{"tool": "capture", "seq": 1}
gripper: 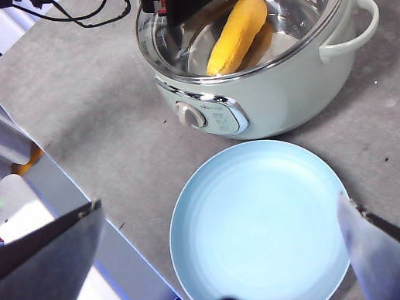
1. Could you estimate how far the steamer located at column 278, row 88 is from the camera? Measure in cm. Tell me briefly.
I'd say 34.2 cm.
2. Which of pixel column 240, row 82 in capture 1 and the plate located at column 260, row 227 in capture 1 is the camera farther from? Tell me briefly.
The plate located at column 260, row 227 in capture 1 sits farther back.
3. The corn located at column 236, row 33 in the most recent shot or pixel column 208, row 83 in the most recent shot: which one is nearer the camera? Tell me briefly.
Closer: pixel column 208, row 83 in the most recent shot
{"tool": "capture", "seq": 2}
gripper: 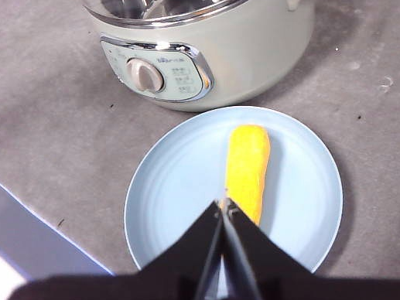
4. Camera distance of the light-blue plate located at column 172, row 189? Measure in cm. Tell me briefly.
It's roughly 36.2 cm from the lens.
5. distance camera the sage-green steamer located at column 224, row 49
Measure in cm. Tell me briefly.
Approximately 31.6 cm.
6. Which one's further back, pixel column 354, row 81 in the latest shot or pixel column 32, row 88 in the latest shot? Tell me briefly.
My answer is pixel column 32, row 88 in the latest shot.
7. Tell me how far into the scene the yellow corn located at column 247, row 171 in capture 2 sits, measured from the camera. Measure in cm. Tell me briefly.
Its depth is about 32.0 cm.
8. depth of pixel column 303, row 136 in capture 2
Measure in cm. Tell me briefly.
About 33.7 cm from the camera.
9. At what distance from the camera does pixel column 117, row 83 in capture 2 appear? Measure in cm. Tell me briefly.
About 48.5 cm from the camera.
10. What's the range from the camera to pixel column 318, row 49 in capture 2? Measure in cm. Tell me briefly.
The depth is 41.5 cm.
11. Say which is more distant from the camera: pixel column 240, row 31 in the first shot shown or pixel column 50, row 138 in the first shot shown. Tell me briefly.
Pixel column 50, row 138 in the first shot shown is deeper.
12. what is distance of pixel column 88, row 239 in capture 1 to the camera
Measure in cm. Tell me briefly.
Roughly 11.8 cm.
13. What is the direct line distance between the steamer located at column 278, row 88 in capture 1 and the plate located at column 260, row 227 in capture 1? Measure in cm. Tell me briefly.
About 15.5 cm.
